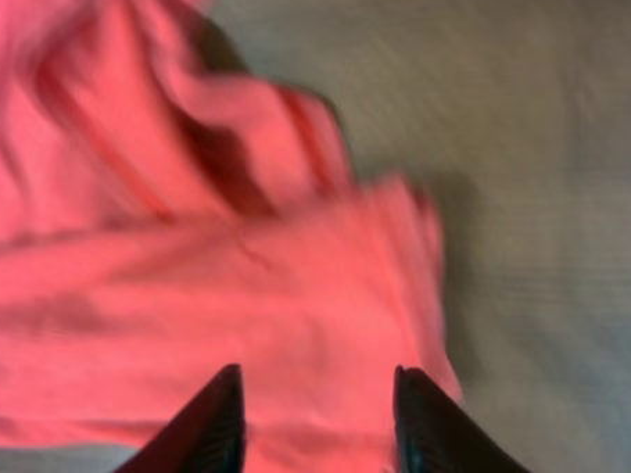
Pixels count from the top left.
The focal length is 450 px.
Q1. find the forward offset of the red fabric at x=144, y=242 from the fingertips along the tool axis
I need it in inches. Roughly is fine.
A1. Around 4 inches forward.

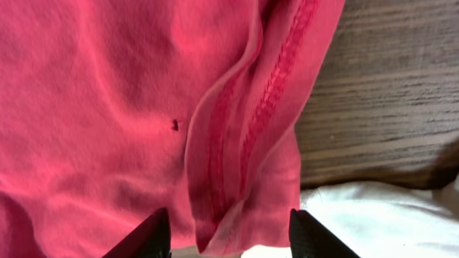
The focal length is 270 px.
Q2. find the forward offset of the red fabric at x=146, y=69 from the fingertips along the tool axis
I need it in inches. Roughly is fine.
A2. Around 1 inch forward.

